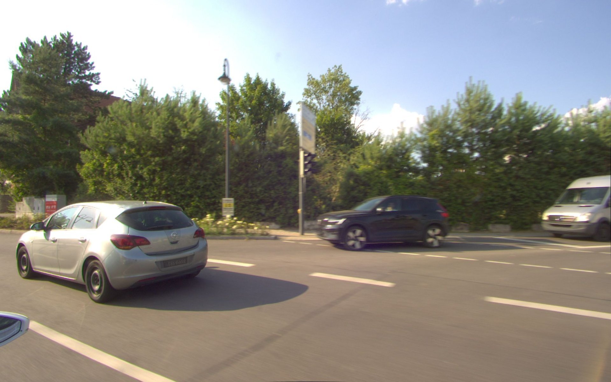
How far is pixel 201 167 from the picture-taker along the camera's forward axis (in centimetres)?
1528

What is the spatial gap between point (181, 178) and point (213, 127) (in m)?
2.94

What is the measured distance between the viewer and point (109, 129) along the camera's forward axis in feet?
54.6

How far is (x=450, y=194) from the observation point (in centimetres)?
1514

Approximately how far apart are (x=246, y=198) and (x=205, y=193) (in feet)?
7.11

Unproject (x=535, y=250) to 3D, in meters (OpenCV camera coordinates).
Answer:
(7.18, 1.60, 9.75)

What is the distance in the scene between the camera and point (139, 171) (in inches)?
636

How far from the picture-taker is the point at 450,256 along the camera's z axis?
330 inches

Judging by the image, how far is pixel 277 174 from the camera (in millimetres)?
14888

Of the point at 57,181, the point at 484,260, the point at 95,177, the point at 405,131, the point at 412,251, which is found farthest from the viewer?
the point at 57,181

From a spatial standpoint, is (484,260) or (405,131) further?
(405,131)

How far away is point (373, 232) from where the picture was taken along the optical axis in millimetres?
9306

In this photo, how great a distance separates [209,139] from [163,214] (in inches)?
415

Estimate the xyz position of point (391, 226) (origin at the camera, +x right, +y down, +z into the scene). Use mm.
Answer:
(2603, 875, 9447)

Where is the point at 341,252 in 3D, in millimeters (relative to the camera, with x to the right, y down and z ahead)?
(1008, 1510, 8840)

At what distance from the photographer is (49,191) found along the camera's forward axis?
68.4 ft

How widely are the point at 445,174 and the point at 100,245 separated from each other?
14489 millimetres

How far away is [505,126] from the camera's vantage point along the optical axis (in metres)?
14.7

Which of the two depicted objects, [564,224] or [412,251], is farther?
[564,224]

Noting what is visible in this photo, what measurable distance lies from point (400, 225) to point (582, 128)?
584 inches

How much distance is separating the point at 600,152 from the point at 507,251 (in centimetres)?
1324

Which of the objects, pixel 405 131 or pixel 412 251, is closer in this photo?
pixel 412 251

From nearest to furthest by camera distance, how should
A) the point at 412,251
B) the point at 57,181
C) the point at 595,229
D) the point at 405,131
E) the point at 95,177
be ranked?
the point at 412,251 < the point at 595,229 < the point at 405,131 < the point at 95,177 < the point at 57,181
